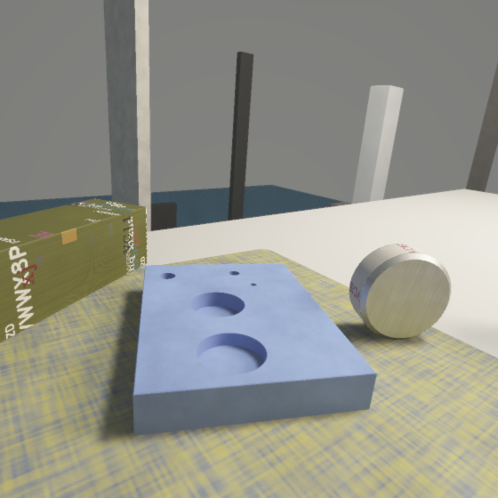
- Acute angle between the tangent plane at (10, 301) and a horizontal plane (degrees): 90°
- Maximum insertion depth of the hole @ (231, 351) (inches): 0.4 inches
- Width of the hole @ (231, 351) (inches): 1.9 inches
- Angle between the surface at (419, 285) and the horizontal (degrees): 90°
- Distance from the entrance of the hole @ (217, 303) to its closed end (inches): 0.6 inches
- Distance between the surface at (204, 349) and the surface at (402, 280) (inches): 7.0 inches
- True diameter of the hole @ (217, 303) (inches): 1.9 inches
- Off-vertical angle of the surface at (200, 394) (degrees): 0°
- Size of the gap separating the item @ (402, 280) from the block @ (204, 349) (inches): 1.3 inches
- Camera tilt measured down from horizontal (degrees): 18°
